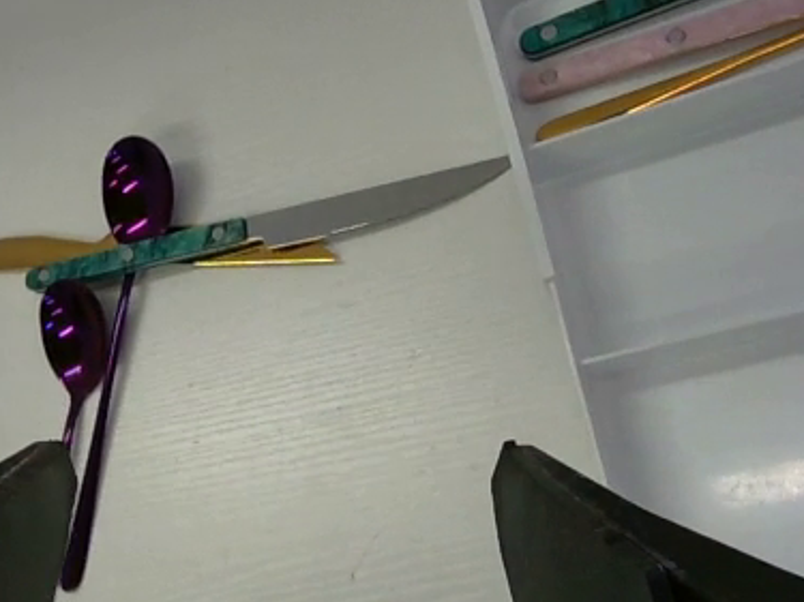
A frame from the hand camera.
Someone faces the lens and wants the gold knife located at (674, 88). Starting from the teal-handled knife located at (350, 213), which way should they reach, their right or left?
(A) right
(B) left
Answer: B
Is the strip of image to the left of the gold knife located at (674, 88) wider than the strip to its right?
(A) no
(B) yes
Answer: B
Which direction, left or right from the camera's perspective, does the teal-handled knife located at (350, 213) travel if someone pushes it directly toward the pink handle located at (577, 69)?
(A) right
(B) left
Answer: A
